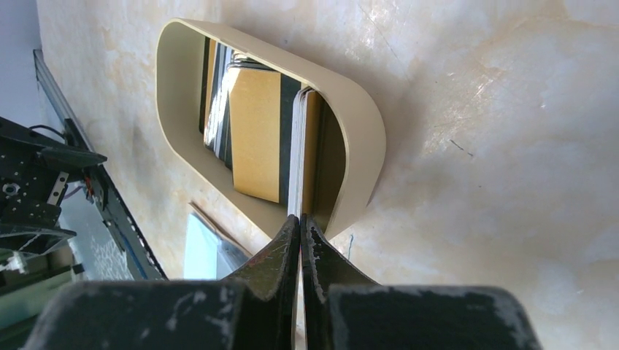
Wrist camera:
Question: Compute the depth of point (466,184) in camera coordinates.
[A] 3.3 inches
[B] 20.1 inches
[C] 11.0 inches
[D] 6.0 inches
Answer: [D]

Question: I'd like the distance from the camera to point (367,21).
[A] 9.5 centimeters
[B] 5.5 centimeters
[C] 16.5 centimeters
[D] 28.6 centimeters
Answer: [C]

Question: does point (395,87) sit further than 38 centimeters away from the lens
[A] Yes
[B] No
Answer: [B]

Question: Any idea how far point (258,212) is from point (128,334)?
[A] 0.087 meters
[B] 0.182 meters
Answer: [B]

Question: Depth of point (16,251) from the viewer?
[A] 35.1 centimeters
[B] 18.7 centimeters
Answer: [A]

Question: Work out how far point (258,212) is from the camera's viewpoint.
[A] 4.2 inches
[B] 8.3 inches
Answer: [B]

